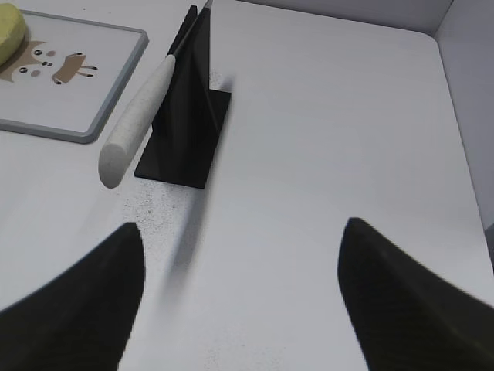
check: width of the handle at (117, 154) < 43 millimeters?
Yes.
